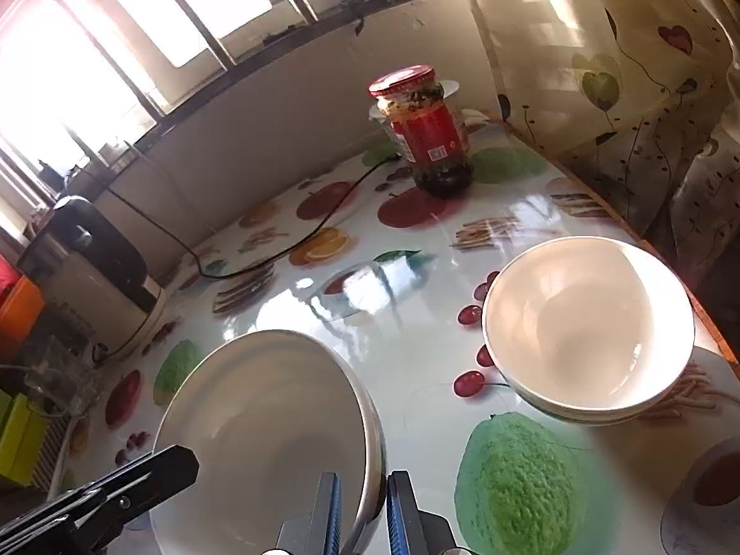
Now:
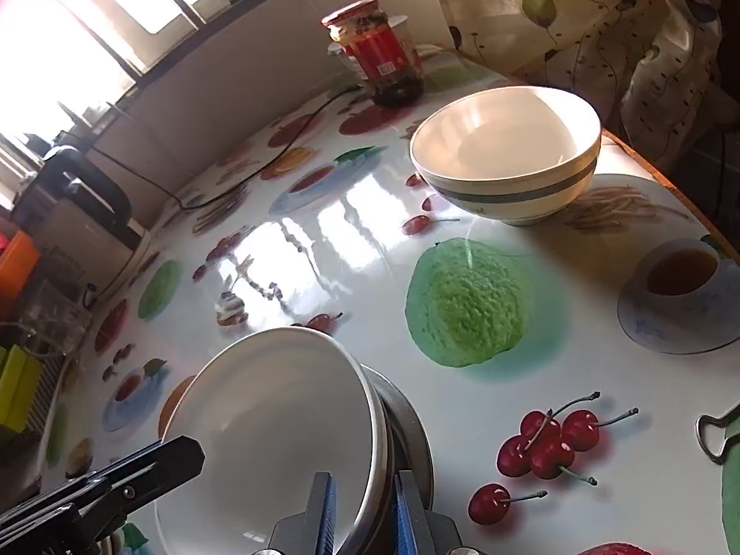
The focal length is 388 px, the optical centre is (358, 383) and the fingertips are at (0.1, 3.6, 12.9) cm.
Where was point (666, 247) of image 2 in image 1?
[719, 448]
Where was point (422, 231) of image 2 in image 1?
[476, 395]
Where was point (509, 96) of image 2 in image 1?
[592, 249]
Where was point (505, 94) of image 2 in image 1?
[588, 245]
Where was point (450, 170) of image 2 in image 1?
[524, 354]
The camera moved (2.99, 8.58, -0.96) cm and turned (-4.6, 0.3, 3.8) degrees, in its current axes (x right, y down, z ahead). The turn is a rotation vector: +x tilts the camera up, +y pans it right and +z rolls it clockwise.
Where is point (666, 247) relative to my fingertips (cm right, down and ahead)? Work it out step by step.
Same point in image 1: (719, 448)
Lens distortion: too large to triangulate
Estimated depth ≈ 15.4 cm
Right of the camera ≈ 17.0 cm
Down from the camera ≈ -7.5 cm
Offset = (right, down, depth) - fingertips = (17.0, -7.5, 15.4) - (0.1, 3.6, 12.9) = (16.9, -11.1, 2.5) cm
Between the fingers? no
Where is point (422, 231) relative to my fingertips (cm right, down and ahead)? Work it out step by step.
Same point in image 1: (476, 395)
Lens distortion: too large to triangulate
Estimated depth ≈ 24.5 cm
Right of the camera ≈ 4.3 cm
Down from the camera ≈ -10.3 cm
Offset = (right, down, depth) - fingertips = (4.3, -10.3, 24.5) - (0.1, 3.6, 12.9) = (4.2, -13.9, 11.6) cm
Between the fingers? no
